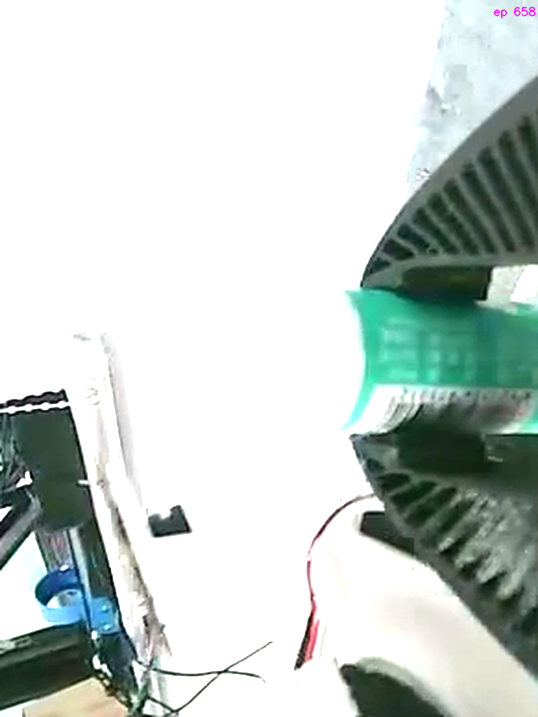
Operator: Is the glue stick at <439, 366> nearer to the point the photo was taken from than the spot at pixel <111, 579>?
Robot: Yes
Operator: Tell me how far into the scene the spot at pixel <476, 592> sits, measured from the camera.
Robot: Around 0.098 m
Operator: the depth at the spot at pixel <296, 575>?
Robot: Around 0.172 m
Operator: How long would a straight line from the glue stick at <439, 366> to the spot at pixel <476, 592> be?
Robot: Around 0.031 m
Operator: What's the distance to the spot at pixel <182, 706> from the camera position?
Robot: Around 1.416 m
